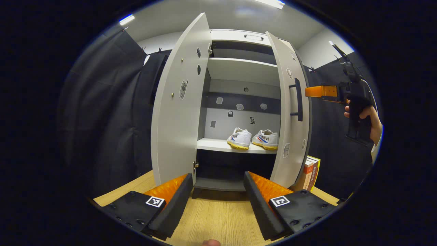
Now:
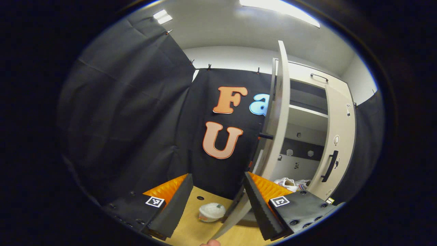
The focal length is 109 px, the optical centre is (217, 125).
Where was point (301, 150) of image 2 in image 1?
[252, 104]
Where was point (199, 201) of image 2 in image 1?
hidden
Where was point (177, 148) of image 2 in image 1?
[136, 128]
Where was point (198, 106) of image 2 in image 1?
[149, 85]
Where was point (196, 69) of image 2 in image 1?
[147, 54]
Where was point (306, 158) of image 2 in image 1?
[260, 111]
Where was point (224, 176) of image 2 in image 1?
hidden
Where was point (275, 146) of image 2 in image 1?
[167, 62]
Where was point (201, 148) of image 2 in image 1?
hidden
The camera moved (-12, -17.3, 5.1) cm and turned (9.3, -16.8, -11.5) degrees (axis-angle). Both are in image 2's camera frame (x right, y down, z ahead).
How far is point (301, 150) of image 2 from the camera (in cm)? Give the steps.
Match in image 1: (252, 104)
Lens distortion: too large to triangulate
Depth by eye ~ 55.3 cm
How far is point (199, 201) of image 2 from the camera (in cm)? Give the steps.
Match in image 1: hidden, so can't triangulate
Depth by eye ~ 64.7 cm
